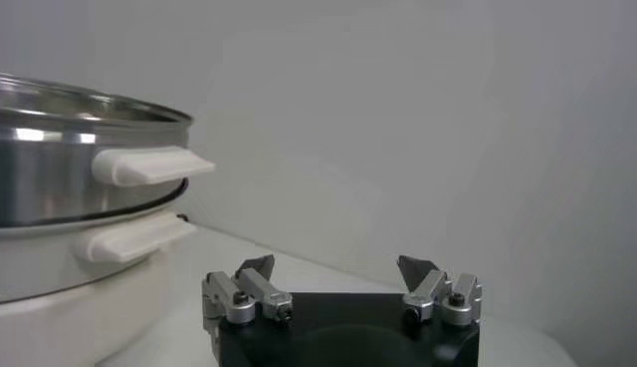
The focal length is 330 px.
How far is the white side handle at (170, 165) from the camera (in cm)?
25.7
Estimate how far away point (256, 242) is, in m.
0.608
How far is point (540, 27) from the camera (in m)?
0.441
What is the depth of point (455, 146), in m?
0.495
